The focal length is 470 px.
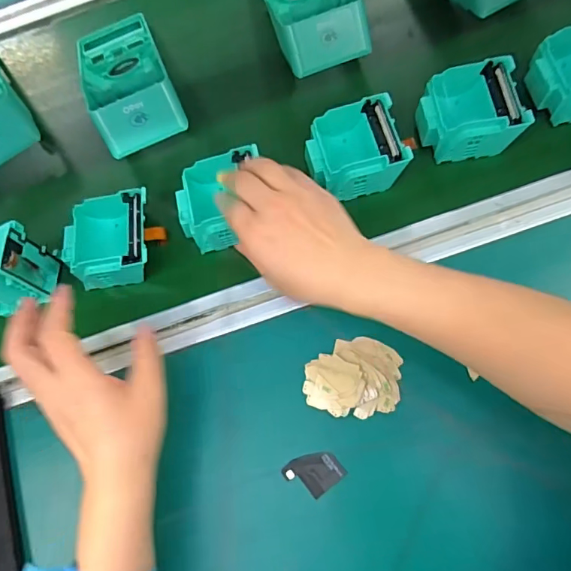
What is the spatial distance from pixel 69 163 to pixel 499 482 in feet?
1.57

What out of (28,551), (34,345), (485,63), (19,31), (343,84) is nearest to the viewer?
(34,345)

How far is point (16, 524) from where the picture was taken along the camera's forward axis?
35.5cm

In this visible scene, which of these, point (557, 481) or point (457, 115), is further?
point (457, 115)

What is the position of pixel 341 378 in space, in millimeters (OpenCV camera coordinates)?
(42, 70, 358)

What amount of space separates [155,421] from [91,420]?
0.04 metres

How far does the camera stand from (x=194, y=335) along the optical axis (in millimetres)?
385

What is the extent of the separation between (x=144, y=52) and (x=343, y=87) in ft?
0.69

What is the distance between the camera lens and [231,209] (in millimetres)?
339

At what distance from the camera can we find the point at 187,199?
1.338ft

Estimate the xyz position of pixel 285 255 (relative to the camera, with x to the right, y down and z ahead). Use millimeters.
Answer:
(0, -20, 316)

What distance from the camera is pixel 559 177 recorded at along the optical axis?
0.39 metres

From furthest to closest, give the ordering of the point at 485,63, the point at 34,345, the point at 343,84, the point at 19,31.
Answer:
the point at 19,31 > the point at 343,84 > the point at 485,63 > the point at 34,345

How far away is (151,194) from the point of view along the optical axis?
44.3 cm

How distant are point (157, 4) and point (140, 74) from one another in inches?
4.69

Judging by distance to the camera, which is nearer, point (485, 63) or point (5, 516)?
point (5, 516)

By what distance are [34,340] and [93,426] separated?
64 mm

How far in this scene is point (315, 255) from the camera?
0.31m

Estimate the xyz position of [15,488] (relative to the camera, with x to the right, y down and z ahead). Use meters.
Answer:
(-0.210, 0.158, 0.365)

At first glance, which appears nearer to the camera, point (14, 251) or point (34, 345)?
point (34, 345)

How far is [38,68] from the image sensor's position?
1.733 feet

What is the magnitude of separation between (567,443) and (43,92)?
0.59m

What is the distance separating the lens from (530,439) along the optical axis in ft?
1.06
